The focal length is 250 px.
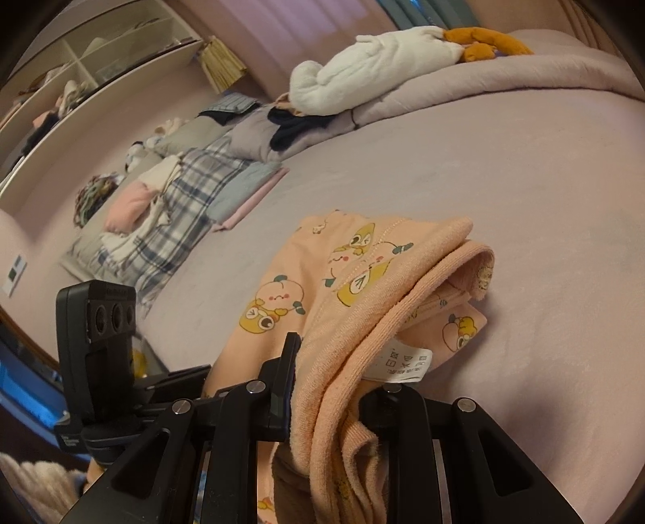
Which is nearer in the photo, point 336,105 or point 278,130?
point 336,105

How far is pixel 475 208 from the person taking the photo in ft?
0.604

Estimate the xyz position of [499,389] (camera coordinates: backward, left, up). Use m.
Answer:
(-0.095, -0.093, -0.059)

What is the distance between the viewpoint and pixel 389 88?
46.6 centimetres

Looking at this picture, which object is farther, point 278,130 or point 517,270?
point 278,130

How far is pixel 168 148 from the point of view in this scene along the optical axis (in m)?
0.917

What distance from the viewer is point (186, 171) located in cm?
75.3

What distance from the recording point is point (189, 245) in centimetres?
71.8

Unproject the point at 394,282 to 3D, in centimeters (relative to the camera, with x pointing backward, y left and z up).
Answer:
(-7.7, -2.3, -0.2)

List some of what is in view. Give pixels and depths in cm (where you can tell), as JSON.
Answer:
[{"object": "white care label", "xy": [403, 363], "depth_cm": 9.1}, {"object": "white plush toy", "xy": [375, 69], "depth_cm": 42.3}, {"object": "rolled lilac duvet", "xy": [484, 85]}]

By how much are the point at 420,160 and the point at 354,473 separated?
13.50 inches

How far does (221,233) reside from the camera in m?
0.623

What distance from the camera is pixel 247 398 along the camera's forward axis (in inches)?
2.82

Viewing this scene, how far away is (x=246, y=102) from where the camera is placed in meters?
1.063

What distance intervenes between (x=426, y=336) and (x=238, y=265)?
356mm

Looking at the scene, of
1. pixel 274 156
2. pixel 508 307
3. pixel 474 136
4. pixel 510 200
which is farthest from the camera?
pixel 274 156

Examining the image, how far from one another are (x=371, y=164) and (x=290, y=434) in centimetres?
39.3

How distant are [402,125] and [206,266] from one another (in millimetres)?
527
